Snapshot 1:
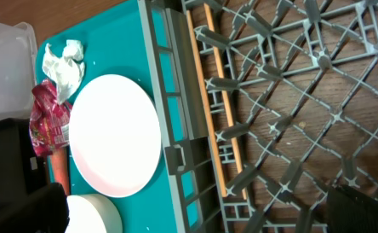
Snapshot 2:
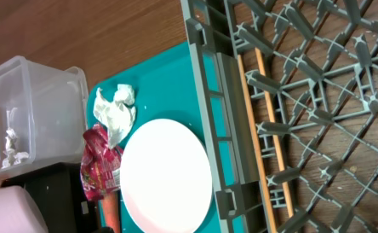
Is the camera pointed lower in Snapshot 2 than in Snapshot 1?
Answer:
no
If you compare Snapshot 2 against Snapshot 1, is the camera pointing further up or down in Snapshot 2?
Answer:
up
